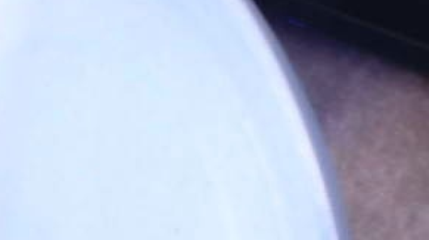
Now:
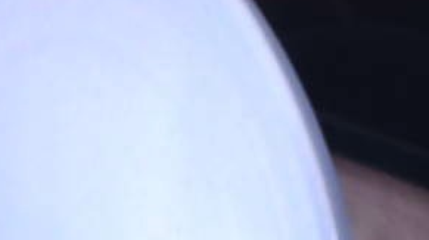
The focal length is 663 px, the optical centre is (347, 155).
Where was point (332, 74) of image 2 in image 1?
out of view
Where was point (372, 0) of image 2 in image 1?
out of view
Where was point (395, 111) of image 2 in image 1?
out of view
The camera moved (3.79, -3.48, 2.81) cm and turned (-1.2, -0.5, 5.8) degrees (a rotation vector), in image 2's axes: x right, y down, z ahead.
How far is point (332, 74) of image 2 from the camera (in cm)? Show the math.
In image 1: out of view, so can't triangulate
Estimated depth ≈ 21.8 cm
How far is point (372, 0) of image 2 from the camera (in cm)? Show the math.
In image 1: out of view, so can't triangulate
Estimated depth ≈ 21.1 cm
